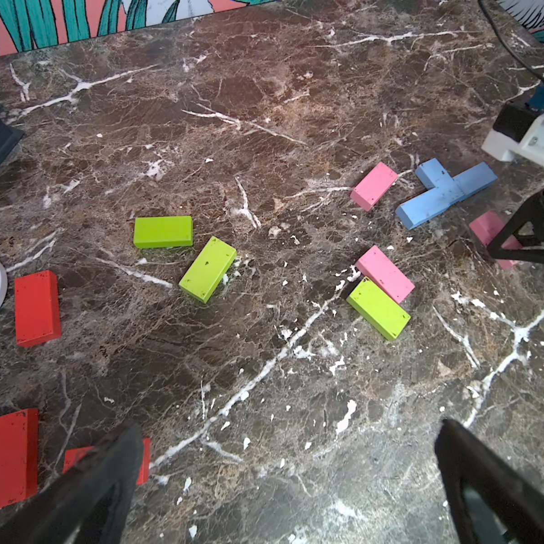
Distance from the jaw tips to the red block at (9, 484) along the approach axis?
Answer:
7.2 cm.
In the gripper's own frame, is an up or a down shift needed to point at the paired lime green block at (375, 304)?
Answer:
Down.
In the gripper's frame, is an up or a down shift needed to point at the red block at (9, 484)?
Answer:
Down.
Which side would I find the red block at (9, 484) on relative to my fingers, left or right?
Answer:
Left.
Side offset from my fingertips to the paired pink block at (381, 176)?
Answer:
11.8 cm right.
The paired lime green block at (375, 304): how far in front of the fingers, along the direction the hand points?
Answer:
20.1 cm.
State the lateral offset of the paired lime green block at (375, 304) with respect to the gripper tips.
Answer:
9.1 cm right.
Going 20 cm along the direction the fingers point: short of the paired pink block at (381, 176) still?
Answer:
Yes.
